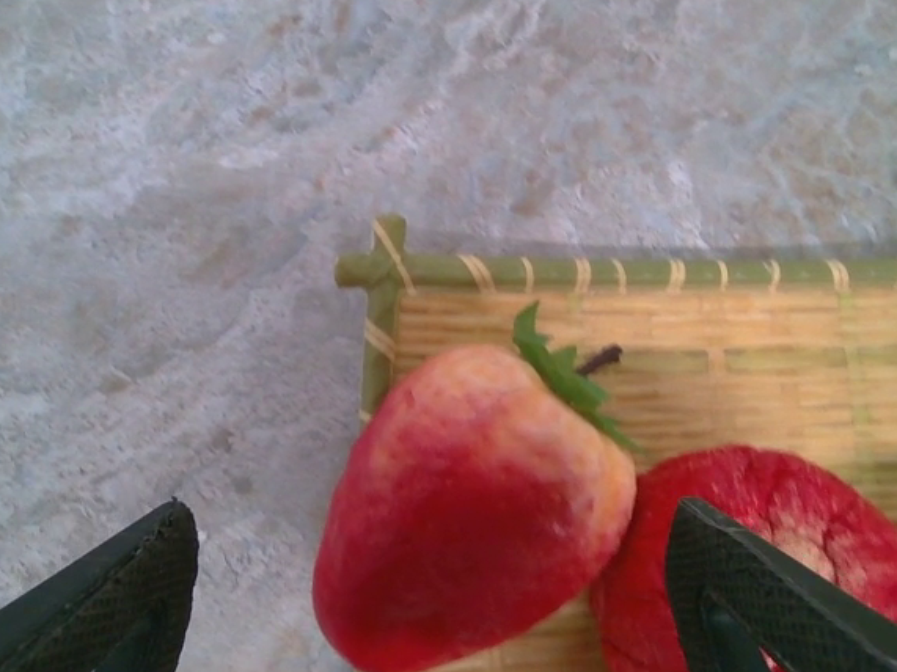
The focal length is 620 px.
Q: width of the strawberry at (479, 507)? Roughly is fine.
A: roughly 73 mm
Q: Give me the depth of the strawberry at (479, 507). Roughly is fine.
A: 113 mm.
